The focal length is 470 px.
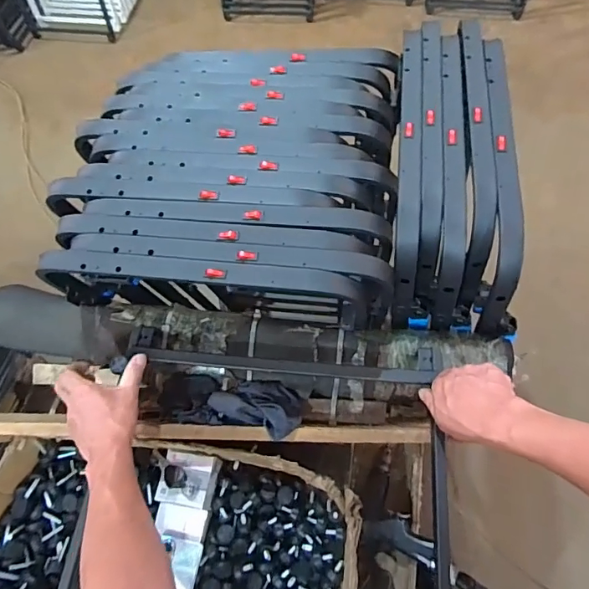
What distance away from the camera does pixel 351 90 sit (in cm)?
78.8

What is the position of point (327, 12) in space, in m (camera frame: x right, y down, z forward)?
(0.181, -1.540, 2.559)

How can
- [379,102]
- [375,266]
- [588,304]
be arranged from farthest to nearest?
[588,304]
[379,102]
[375,266]

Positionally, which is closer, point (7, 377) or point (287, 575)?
point (287, 575)

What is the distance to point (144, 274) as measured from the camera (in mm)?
630

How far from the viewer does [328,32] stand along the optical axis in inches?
98.85

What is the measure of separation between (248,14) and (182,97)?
84.17 inches

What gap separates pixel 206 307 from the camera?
2.635ft

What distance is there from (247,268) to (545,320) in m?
1.529

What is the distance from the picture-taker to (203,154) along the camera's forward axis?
28.48 inches

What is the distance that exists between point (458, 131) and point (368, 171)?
0.142m

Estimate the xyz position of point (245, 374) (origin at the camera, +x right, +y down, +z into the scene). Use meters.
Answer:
(-0.079, 0.128, 0.751)

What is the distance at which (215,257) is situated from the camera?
626mm

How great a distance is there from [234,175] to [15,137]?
6.445 ft

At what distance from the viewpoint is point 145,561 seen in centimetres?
50.3

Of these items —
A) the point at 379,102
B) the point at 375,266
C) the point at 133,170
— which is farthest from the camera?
the point at 379,102

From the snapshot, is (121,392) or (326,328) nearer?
(121,392)

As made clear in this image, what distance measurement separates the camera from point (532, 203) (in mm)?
1828

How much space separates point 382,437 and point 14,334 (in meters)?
0.715

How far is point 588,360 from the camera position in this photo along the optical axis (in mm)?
1711

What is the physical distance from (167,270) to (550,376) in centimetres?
162.8

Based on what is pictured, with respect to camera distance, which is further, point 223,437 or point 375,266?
point 223,437

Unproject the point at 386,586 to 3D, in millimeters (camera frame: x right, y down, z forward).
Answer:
(155, 493, 791)
